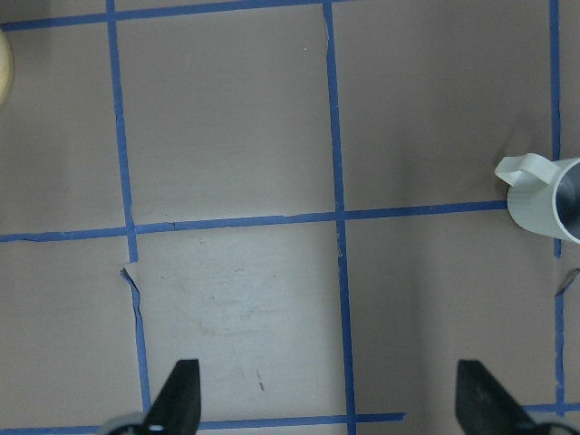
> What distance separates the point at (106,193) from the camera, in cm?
approximately 48.0 centimetres
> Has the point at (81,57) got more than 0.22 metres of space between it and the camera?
yes
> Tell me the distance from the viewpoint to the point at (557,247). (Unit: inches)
approximately 18.4 inches
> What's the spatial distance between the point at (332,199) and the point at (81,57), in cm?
approximately 32.3 centimetres
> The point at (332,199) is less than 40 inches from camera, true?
yes
